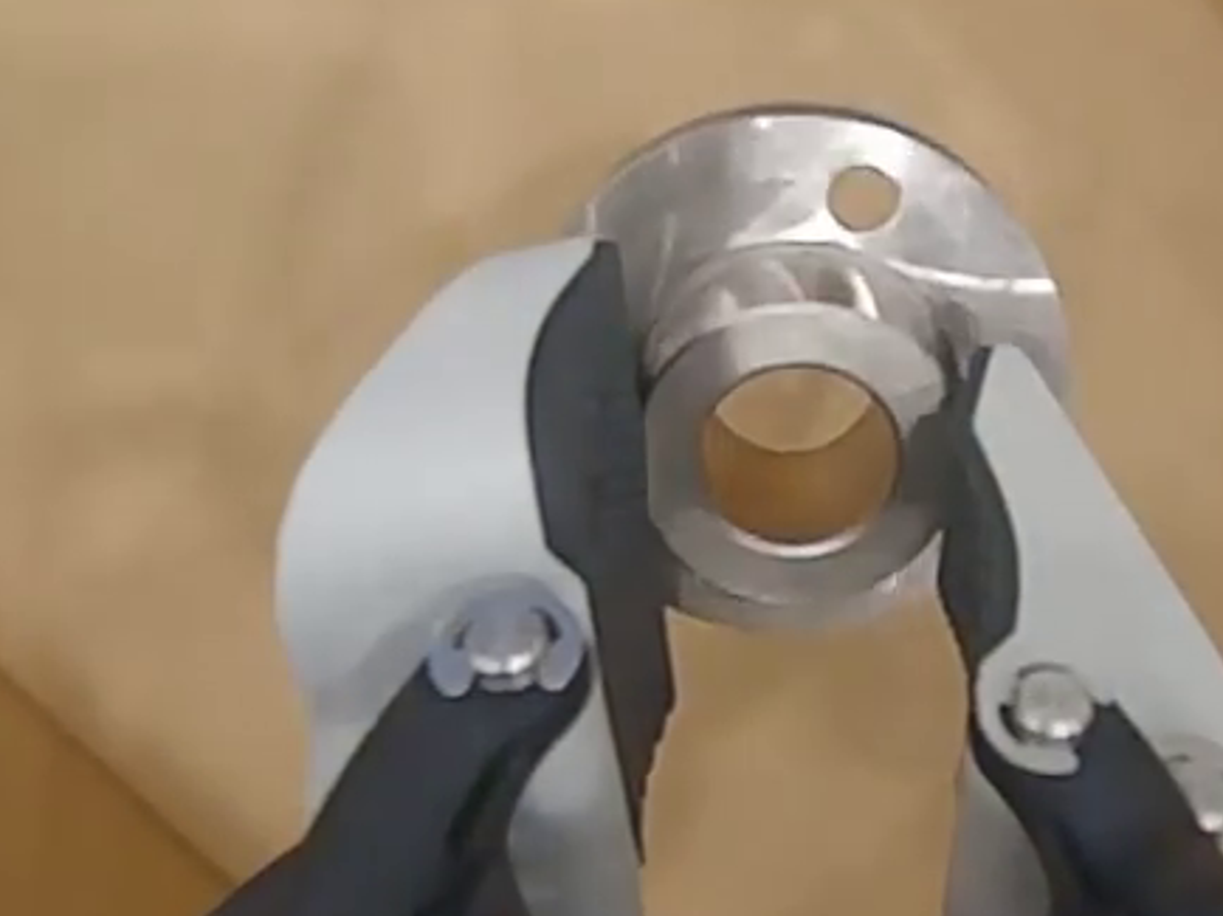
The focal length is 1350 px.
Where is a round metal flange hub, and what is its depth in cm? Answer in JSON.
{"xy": [843, 260], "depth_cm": 13.4}
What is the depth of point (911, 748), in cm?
21.3
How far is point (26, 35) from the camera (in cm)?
18.7
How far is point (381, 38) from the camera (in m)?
0.192
